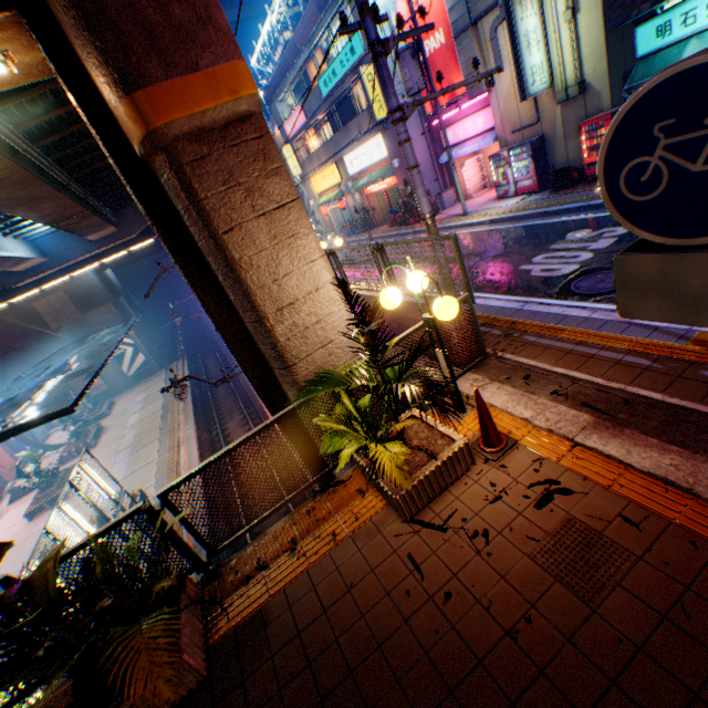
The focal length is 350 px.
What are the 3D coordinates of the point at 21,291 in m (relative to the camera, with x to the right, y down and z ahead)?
(-26.72, -5.02, 28.45)

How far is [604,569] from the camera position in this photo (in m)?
2.79

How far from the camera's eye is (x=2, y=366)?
35719 mm

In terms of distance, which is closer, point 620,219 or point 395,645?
point 620,219

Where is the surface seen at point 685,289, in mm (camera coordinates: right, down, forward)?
(1204, -235, 1286)

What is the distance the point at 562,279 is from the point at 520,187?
33.6 feet

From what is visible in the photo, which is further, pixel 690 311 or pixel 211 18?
pixel 211 18

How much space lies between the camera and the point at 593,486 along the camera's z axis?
3.38 meters

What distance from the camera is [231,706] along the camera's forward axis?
3.01 meters

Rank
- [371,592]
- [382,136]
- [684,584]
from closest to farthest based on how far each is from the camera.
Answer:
[684,584] < [371,592] < [382,136]

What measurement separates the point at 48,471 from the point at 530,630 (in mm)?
30185

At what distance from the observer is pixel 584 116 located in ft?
44.0

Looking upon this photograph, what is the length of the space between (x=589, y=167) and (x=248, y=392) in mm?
24874

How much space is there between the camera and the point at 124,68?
3.54 metres

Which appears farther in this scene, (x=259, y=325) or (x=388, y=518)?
(x=259, y=325)

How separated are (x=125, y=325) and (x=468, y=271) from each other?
4073 centimetres

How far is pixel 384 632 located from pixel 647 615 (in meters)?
1.95

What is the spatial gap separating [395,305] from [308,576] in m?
3.22

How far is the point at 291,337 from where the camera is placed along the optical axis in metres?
5.02

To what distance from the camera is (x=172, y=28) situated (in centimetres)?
363

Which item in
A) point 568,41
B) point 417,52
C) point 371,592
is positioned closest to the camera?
point 371,592

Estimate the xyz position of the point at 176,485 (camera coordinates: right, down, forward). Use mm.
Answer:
(-2024, 1494, 4035)

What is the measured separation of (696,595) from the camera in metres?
2.45
